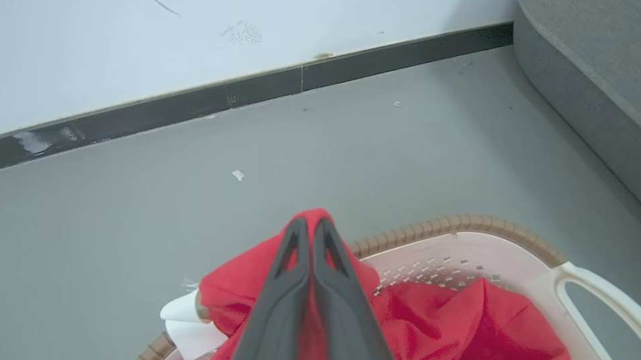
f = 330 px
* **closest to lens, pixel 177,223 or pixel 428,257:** pixel 428,257
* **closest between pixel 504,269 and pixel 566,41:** pixel 504,269
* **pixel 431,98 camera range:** 503 millimeters
